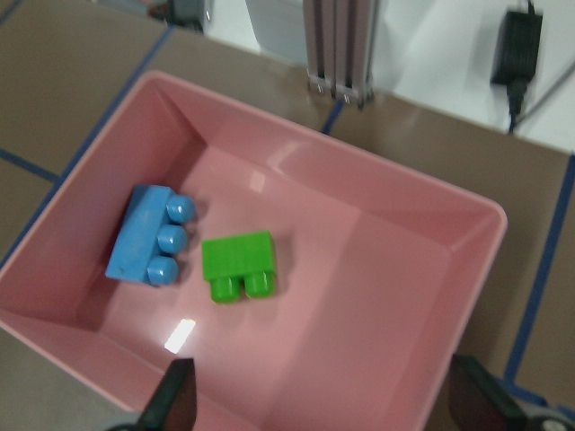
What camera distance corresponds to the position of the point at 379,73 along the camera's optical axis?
554 mm

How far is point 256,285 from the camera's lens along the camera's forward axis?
36.5cm

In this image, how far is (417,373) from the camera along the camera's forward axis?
31.0cm

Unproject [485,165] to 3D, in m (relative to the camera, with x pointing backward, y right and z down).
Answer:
(-0.412, 0.194, -0.049)

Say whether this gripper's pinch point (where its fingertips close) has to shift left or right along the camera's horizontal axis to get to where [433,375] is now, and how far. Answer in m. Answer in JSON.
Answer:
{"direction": "right", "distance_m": 0.081}

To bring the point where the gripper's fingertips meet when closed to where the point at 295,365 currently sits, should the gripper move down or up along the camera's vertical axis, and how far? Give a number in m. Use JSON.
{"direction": "down", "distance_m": 0.074}

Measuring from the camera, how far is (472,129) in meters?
0.427

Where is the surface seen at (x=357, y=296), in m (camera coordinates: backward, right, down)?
(-0.381, 0.062, 0.074)

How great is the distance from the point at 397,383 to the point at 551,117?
371 mm

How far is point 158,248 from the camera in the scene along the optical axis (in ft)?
1.282

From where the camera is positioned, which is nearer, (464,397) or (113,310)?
(464,397)

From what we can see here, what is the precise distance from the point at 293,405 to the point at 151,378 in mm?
123

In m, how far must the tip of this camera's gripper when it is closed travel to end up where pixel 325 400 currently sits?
0.220

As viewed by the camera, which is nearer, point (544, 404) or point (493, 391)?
point (493, 391)

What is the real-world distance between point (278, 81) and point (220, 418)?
0.349 m

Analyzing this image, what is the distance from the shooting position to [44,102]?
0.506 meters

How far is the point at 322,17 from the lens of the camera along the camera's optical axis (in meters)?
0.359

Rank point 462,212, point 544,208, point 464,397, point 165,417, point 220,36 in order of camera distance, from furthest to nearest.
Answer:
point 220,36 > point 544,208 > point 462,212 > point 464,397 > point 165,417

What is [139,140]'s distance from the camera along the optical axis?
39.1cm

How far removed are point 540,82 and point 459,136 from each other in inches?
7.30

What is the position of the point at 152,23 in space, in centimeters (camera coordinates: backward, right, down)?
(-53.0, -17.4, -24.4)

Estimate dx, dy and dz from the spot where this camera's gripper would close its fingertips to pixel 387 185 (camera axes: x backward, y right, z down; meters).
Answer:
(-0.180, 0.068, -0.082)

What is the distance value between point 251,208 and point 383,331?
172mm

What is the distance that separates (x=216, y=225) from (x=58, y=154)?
0.213 m

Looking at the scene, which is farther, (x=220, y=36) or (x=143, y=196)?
(x=220, y=36)

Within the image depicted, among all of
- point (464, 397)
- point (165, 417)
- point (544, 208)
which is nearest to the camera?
point (165, 417)

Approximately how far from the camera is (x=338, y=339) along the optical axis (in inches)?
14.57
